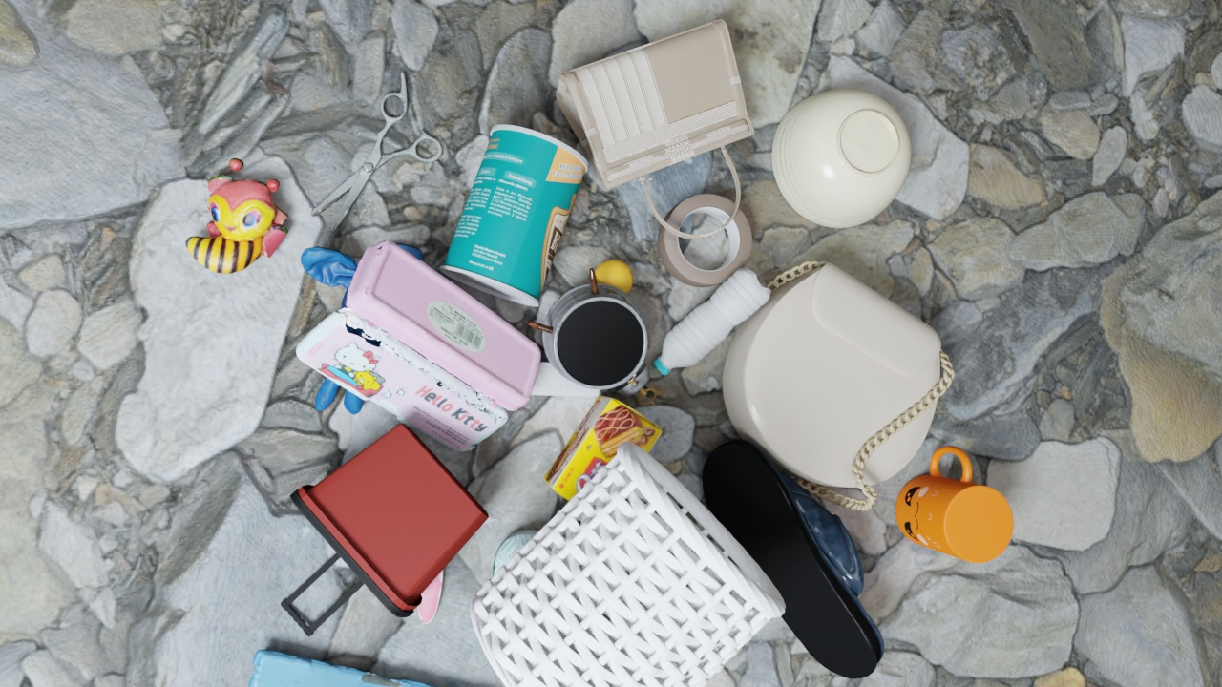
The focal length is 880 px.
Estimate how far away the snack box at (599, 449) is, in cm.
85.5
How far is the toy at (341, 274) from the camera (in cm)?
82.4
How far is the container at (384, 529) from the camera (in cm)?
78.9
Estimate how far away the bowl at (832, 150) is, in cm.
91.9
